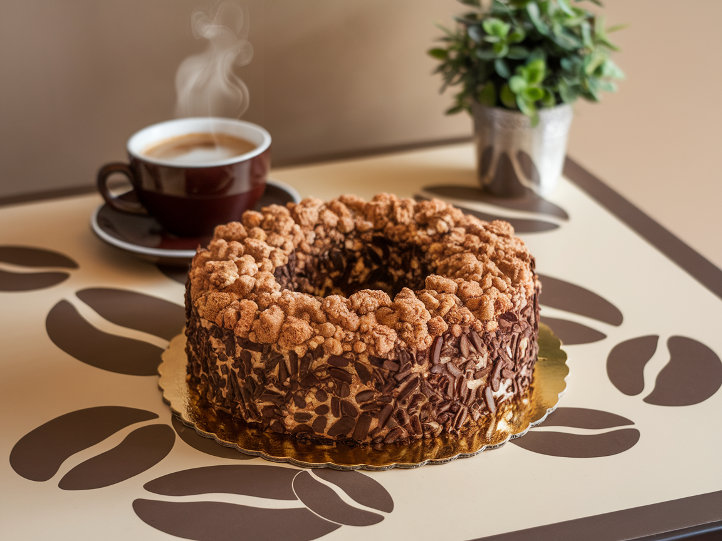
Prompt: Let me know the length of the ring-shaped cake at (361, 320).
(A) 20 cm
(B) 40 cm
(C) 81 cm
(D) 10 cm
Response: A

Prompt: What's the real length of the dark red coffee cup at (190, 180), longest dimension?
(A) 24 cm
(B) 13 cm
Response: B

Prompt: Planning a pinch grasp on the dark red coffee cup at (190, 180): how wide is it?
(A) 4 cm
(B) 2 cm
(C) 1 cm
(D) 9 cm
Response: D

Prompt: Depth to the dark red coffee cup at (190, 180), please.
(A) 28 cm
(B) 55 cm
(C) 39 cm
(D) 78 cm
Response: D

